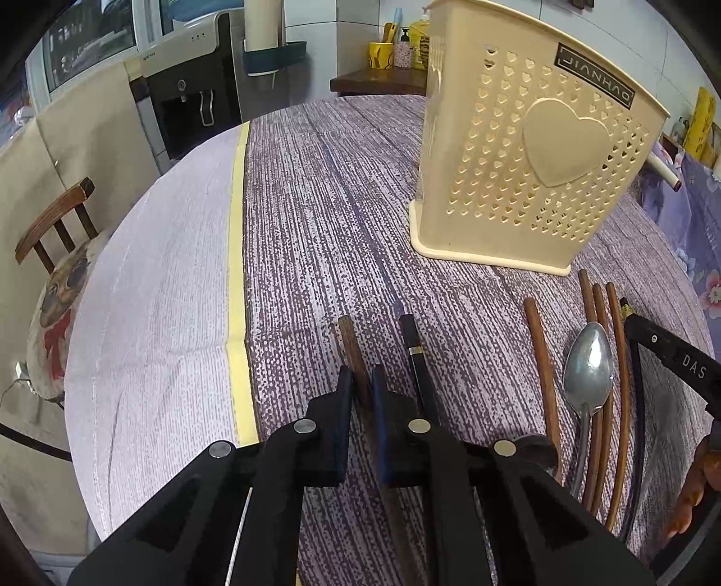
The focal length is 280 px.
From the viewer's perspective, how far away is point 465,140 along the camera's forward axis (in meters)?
0.105

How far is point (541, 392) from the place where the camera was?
0.400ft

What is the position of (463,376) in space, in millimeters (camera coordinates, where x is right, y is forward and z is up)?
(51, 129, -37)

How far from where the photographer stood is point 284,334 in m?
0.139

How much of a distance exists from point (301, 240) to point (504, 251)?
0.135 m

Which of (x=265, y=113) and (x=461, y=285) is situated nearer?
(x=461, y=285)

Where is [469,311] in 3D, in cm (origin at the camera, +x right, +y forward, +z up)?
(6.2, 15.0, -0.5)

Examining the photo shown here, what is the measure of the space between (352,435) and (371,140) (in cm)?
29.0

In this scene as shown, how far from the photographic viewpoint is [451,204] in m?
0.139

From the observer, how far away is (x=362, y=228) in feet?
0.609

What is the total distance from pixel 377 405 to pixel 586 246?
0.797 ft

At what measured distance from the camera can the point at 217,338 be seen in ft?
0.448

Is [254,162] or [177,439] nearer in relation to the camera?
[177,439]

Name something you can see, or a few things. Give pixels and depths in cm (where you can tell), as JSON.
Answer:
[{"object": "wooden chair", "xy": [54, 221]}, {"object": "cream perforated utensil holder", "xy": [532, 149], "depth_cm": 9.9}, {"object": "metal spoon", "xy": [588, 365], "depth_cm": 11.4}, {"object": "black chopstick", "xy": [415, 349], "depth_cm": 13.3}, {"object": "brown wooden chopstick", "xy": [349, 345], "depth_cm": 13.7}]

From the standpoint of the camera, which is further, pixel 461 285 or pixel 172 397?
pixel 461 285

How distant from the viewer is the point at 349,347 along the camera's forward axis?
136mm

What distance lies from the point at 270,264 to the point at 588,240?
0.709ft

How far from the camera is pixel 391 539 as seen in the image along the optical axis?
85 millimetres
